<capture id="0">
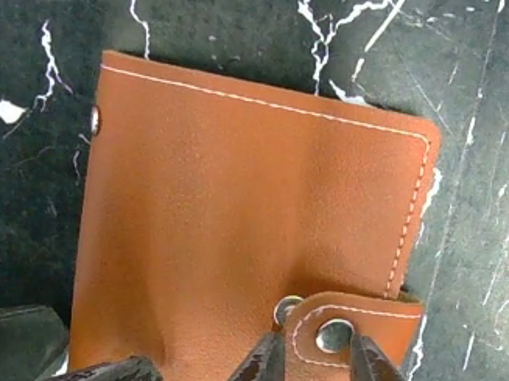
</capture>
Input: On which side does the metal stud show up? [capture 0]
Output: right
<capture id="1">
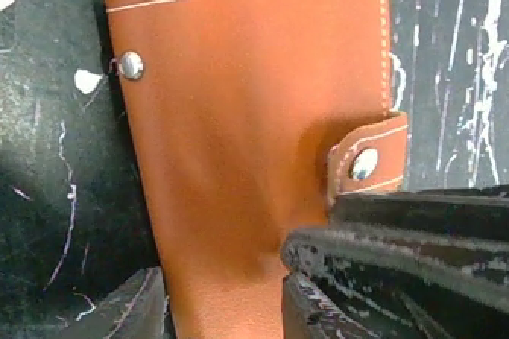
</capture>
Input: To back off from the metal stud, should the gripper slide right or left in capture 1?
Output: right
